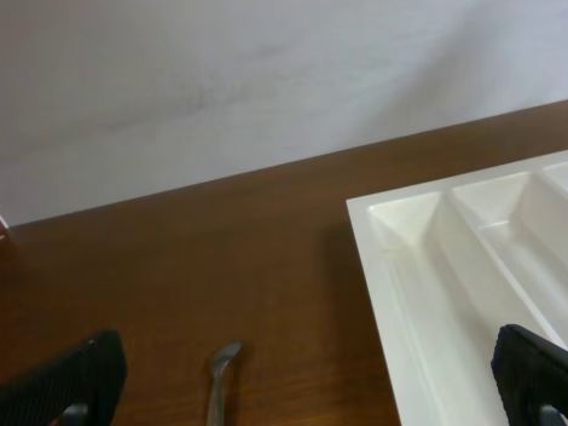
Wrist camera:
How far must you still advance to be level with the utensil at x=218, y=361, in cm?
Roughly 15.6 cm.
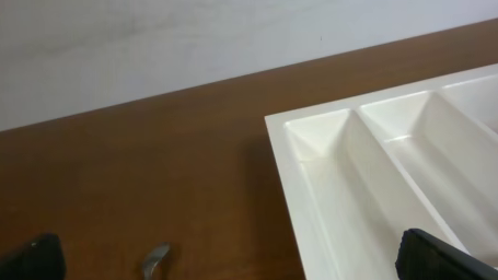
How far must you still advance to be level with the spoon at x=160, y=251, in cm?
Roughly 16.6 cm.
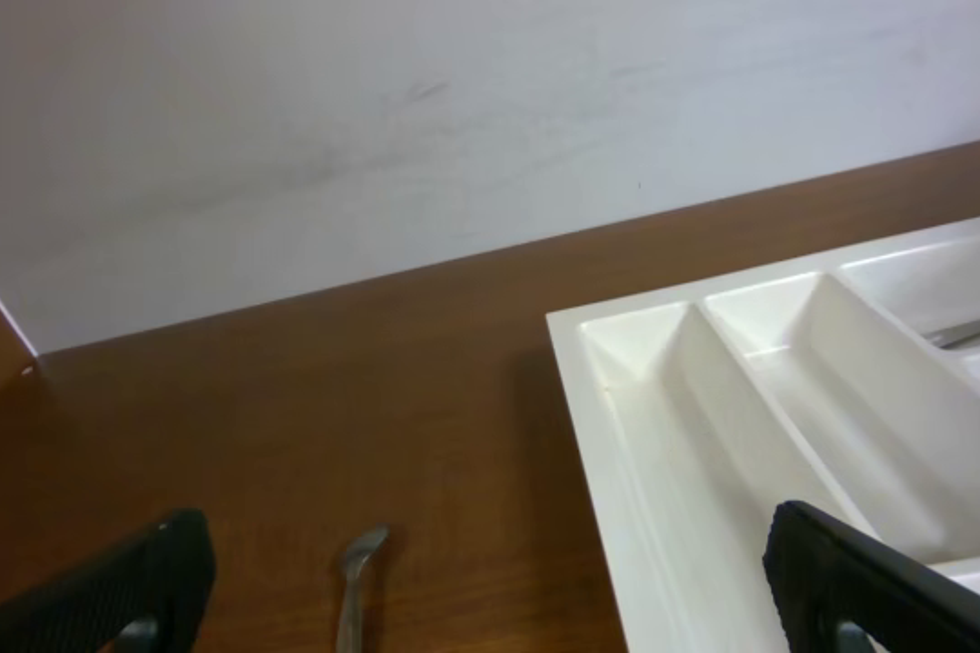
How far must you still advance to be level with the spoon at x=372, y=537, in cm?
Roughly 16.7 cm.
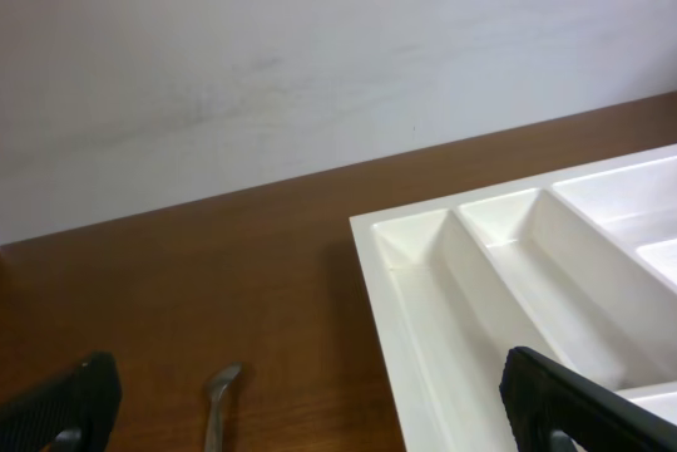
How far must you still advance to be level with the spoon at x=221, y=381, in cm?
Roughly 15.9 cm.
